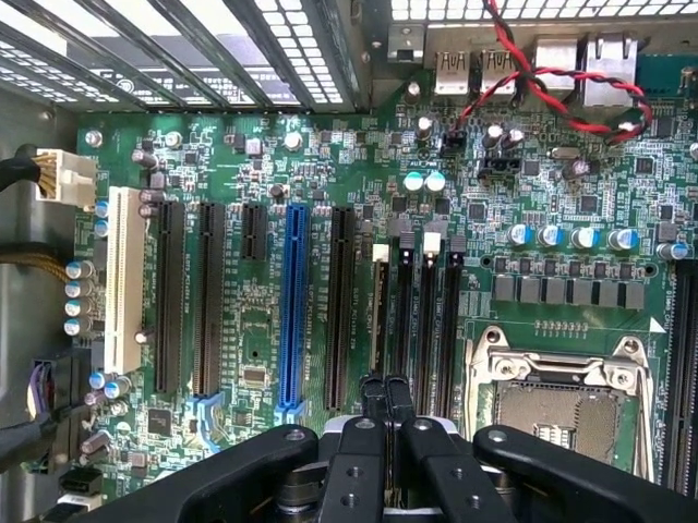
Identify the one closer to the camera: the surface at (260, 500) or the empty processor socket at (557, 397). The surface at (260, 500).
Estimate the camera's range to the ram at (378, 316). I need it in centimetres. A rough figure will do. 19cm.
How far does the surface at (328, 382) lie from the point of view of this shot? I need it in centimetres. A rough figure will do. 19cm.
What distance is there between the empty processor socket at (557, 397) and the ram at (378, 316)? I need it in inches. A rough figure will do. 3in.
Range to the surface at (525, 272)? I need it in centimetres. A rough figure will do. 18cm.
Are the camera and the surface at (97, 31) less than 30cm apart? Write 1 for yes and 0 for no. 1
